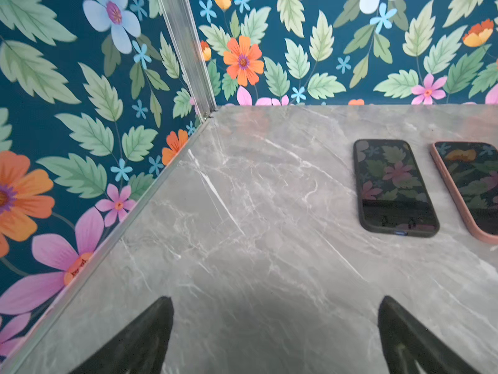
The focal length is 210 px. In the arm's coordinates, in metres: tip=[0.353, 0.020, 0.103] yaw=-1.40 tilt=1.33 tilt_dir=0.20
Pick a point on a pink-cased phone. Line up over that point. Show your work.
Pink-cased phone: pixel (497, 194)
Going straight down, the gripper lands at: (286, 364)
Gap right in the image ≈ 0.242 m
Gap up in the image ≈ 0.132 m
Image right, in the arm's axes = (cos(yaw), sin(yaw)) = (cos(-1.40), sin(-1.40)) = (0.170, -0.985)
Image up, in the arm's axes = (-sin(yaw), cos(yaw)) = (0.985, 0.170)
Move = gap right × image right + gap up × image up = 0.242 × (0.170, -0.985) + 0.132 × (0.985, 0.170) = (0.171, -0.216) m
Target = tip + move = (0.353, 0.020) + (0.171, -0.216) = (0.524, -0.196) m
Length of the move = √(0.171² + (-0.216)²) = 0.275 m
Already lined up (within 0.02 m)? 0.275 ≥ 0.02, so no
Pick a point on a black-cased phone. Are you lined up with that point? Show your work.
Black-cased phone: pixel (395, 188)
Going straight down, the gripper lands at: (286, 364)
Gap right in the image ≈ 0.140 m
Gap up in the image ≈ 0.151 m
Image right, in the arm's axes = (cos(yaw), sin(yaw)) = (cos(-1.40), sin(-1.40)) = (0.170, -0.985)
Image up, in the arm's axes = (-sin(yaw), cos(yaw)) = (0.985, 0.170)
Move = gap right × image right + gap up × image up = 0.140 × (0.170, -0.985) + 0.151 × (0.985, 0.170) = (0.173, -0.112) m
Target = tip + move = (0.353, 0.020) + (0.173, -0.112) = (0.526, -0.092) m
Length of the move = √(0.173² + (-0.112)²) = 0.206 m
Lined up (within 0.02 m)? 0.206 ≥ 0.02, so no
